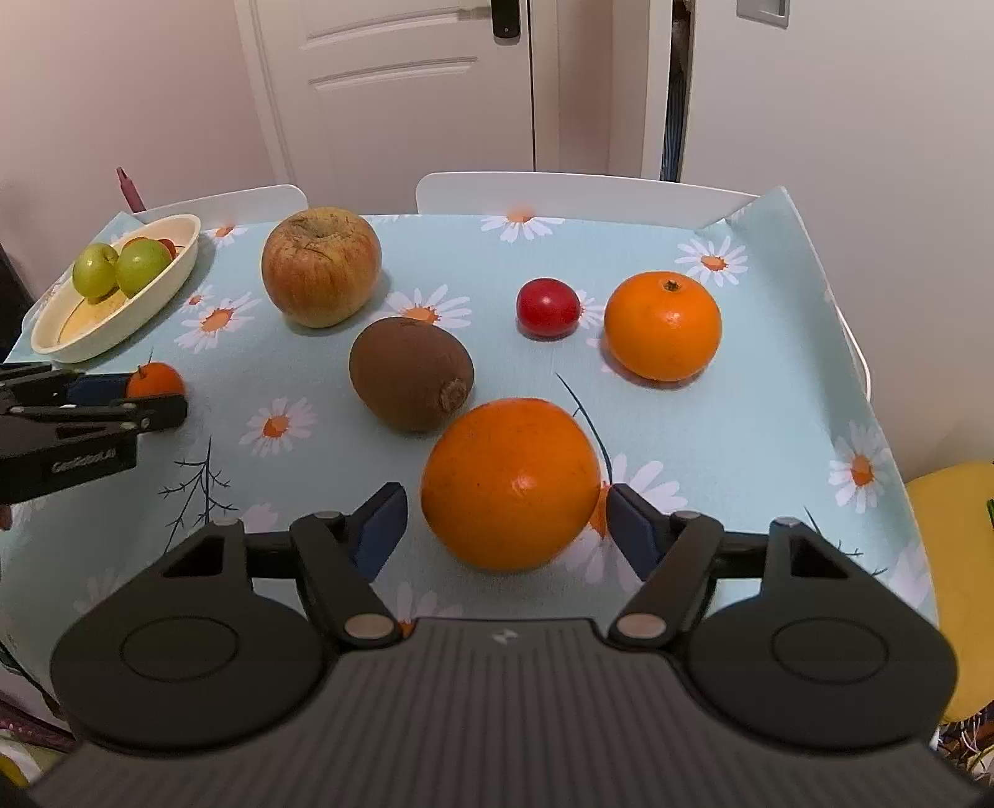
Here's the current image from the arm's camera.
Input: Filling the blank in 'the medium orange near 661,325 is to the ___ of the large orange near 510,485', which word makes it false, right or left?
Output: Left.
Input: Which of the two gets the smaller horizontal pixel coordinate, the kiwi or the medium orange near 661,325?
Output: The kiwi.
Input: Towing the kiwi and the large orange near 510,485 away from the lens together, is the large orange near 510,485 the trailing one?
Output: Yes.
